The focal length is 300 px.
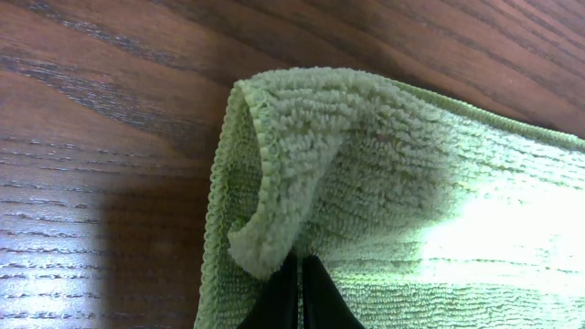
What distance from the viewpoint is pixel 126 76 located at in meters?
0.078

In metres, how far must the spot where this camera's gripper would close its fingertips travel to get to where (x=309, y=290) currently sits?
0.028

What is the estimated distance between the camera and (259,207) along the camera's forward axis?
82 millimetres

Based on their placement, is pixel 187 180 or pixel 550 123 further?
pixel 550 123

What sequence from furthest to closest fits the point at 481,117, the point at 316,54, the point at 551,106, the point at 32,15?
the point at 551,106 > the point at 481,117 > the point at 316,54 > the point at 32,15

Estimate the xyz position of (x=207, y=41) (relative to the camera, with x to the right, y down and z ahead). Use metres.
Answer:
(-0.025, -0.035, 0.085)

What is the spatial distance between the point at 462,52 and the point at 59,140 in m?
0.143

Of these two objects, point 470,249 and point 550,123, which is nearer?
point 470,249

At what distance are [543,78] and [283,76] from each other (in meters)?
0.139

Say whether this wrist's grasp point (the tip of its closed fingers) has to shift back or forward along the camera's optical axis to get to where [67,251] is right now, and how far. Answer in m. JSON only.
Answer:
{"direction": "back", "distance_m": 0.019}

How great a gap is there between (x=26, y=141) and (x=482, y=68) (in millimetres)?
160

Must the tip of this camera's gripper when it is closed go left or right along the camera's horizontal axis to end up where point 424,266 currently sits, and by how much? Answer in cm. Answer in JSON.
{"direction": "right", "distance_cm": 5.1}

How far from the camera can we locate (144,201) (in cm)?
8.2

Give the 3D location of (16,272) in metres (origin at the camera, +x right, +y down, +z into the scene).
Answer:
(-0.069, 0.027, 0.073)

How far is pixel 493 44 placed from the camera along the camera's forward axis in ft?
0.419

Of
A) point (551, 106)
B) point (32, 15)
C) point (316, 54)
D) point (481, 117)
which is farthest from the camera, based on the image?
point (551, 106)

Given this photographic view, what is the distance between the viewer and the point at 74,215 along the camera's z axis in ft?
0.249

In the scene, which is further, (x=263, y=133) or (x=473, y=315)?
(x=473, y=315)

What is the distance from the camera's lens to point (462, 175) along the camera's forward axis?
0.110m

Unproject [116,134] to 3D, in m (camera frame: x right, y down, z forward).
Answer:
(-0.047, -0.008, 0.078)

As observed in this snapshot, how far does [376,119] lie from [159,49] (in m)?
0.066

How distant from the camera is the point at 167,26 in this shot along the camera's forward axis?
0.081 m

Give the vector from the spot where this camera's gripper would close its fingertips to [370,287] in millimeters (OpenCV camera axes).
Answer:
(28, 10, 10)

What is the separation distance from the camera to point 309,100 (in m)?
0.082

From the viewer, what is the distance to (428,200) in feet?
0.345

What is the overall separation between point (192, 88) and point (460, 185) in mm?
99
